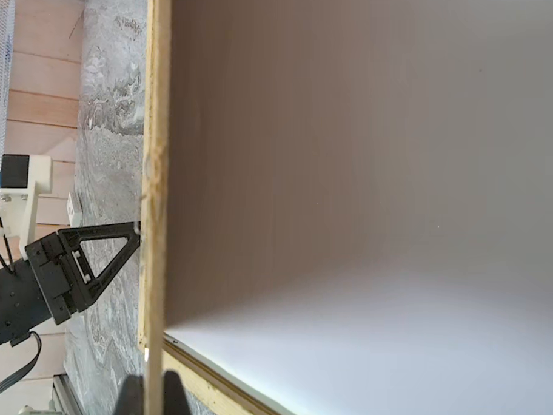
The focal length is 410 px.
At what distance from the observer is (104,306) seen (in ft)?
1.630

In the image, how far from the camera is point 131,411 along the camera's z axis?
0.257ft

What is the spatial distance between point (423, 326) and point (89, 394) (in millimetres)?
511

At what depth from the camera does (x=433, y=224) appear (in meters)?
0.178

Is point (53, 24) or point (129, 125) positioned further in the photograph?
point (53, 24)

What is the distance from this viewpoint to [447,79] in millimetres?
174

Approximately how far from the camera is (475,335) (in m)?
0.168

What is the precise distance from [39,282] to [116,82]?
30.1 centimetres

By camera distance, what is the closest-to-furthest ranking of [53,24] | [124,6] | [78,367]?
[124,6] < [78,367] < [53,24]

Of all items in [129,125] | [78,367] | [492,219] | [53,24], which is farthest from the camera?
[53,24]

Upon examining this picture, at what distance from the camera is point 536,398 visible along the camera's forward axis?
0.512ft

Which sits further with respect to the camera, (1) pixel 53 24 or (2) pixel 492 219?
(1) pixel 53 24

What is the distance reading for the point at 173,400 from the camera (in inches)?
3.26

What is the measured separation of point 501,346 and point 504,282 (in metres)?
0.019

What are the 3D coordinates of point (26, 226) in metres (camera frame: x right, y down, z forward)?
(-0.219, 0.018, 0.319)

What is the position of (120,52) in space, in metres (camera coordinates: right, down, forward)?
(-0.201, -0.191, 0.489)

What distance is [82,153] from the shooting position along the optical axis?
0.638 meters

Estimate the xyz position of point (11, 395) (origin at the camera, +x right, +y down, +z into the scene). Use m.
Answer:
(-0.490, 0.338, 0.688)

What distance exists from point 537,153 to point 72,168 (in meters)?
0.757

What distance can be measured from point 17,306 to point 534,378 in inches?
12.52

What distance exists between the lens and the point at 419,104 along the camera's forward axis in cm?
18.1

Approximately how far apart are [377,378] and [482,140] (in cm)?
9.8
